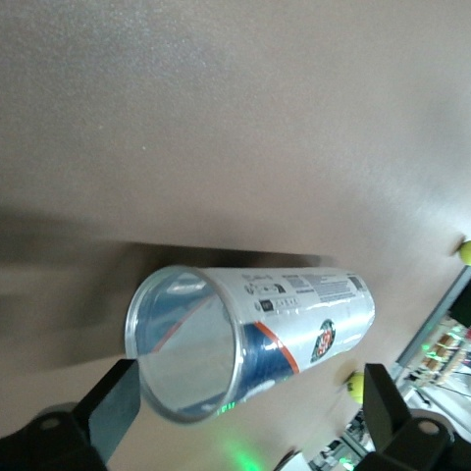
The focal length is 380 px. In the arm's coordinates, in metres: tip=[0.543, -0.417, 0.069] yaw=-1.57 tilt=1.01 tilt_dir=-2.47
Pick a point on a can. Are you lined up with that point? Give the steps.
Can: pixel (215, 336)
Spot straight below the gripper: (234, 365)
Gap right in the picture: about 0.010 m (measured in the arm's xy plane; from this camera angle, the point appears left of the landing spot)
Gap up in the picture: about -0.025 m (measured in the arm's xy plane; from this camera angle, the point appears above the landing spot)
Picture right, in the arm's axes = (cos(yaw), sin(yaw)) = (cos(-1.57), sin(-1.57)) = (0.001, -1.000)
Picture up, in the arm's axes = (-sin(yaw), cos(yaw)) = (1.000, 0.001)
Move = gap right * picture right + gap up * picture up = 0.010 * (0.001, -1.000) + (-0.025) * (1.000, 0.001) = (-0.025, -0.010) m
Goal = tip + move = (0.543, -0.417) + (-0.025, -0.010) = (0.518, -0.427) m
Distance to move = sqrt((-0.025)^2 + (-0.010)^2) = 0.027 m
Lined up (within 0.02 m)? 0.027 >= 0.02, so no
